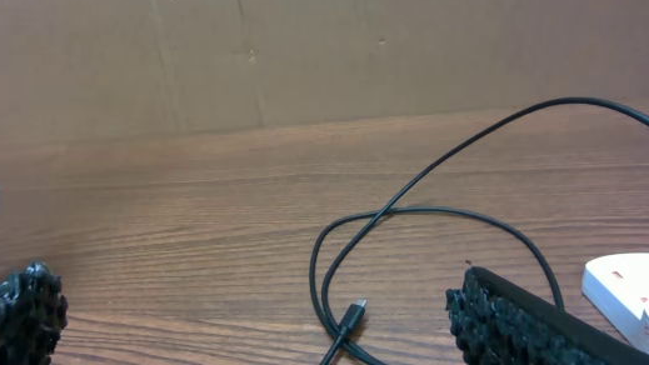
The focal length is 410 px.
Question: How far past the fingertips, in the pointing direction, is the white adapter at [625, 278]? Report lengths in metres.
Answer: 0.133 m in the pointing direction.

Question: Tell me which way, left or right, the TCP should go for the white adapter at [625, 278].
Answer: Going by the photo, right.

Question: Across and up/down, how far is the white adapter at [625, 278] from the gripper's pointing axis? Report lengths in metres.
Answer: Shift 0.237 m right and 0.123 m down.

